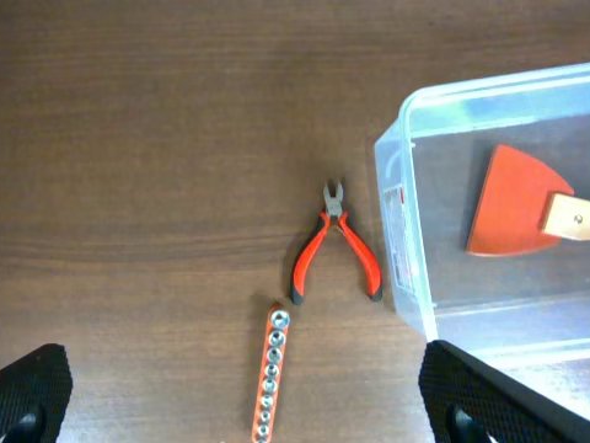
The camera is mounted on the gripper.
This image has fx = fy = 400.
Left or right: which way must the jaws travel to line up with the beige handle located at (582, 220)?
Answer: right
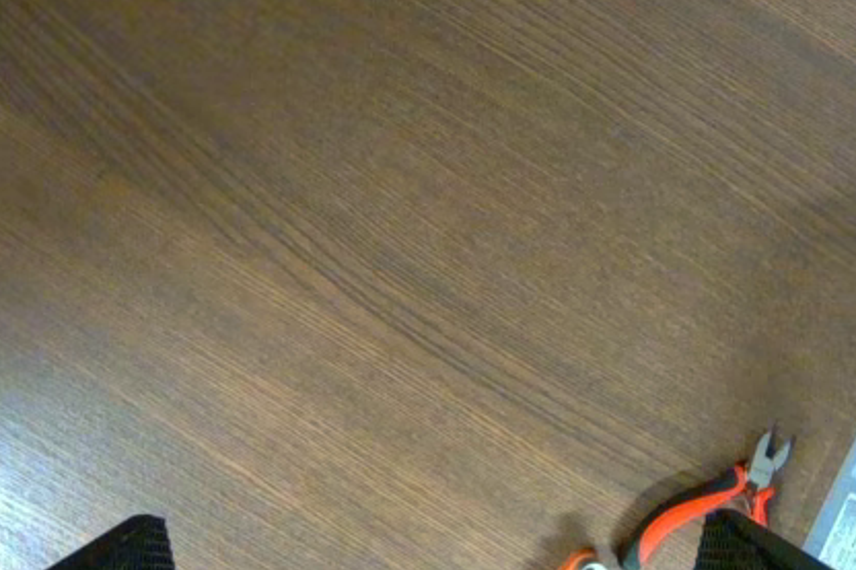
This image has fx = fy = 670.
Left or right: which way must the jaws travel to line up with the handle located at (688, 505)?
Answer: right
